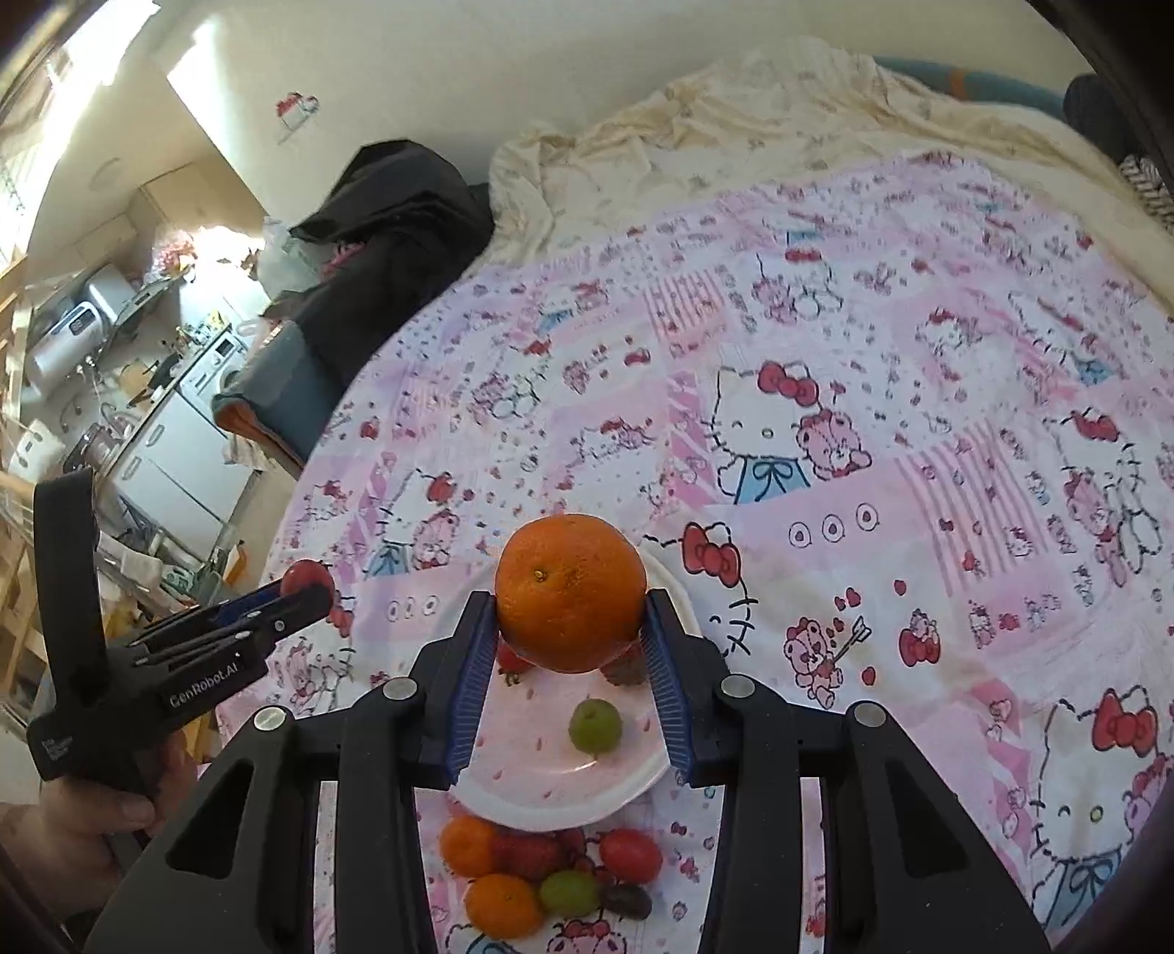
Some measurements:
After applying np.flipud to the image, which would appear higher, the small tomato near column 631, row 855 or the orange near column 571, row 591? the small tomato
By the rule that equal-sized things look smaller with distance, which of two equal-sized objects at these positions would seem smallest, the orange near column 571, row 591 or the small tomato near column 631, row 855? the small tomato
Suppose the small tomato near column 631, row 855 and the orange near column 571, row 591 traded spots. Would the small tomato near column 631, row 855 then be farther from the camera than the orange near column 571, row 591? no
